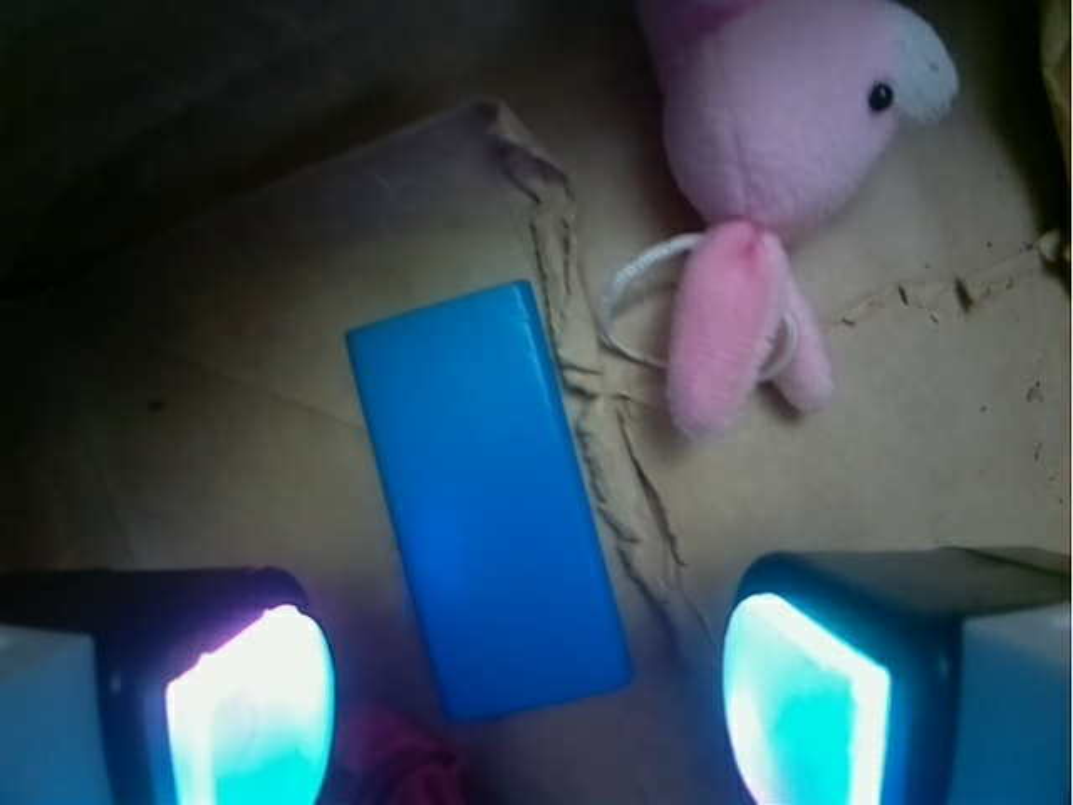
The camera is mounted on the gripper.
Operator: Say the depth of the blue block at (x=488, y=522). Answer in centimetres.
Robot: Approx. 10.5 centimetres.
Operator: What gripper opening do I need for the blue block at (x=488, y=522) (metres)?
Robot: Approx. 0.037 metres.
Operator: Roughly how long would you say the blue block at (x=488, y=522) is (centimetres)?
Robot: Approx. 7.9 centimetres.
